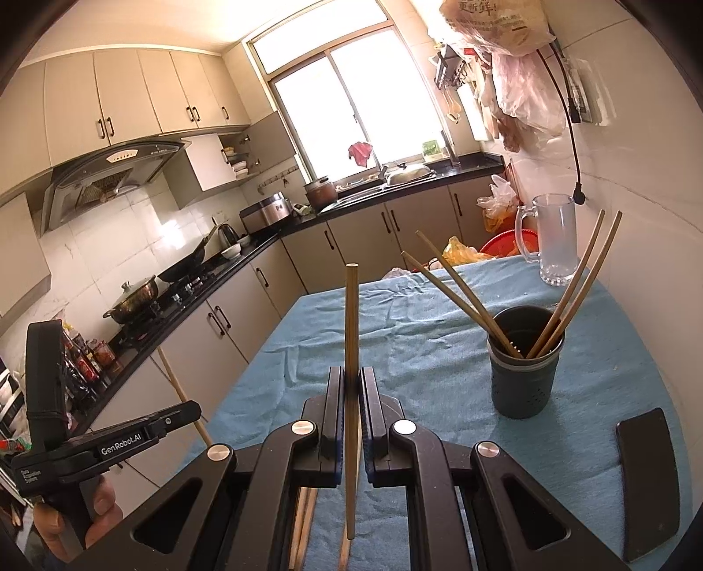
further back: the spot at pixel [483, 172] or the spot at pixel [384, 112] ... spot at pixel [384, 112]
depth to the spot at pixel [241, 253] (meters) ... 1.56
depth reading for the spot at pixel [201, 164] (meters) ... 1.46
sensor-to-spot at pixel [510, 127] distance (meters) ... 0.75
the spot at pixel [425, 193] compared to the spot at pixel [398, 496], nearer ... spot at pixel [398, 496]
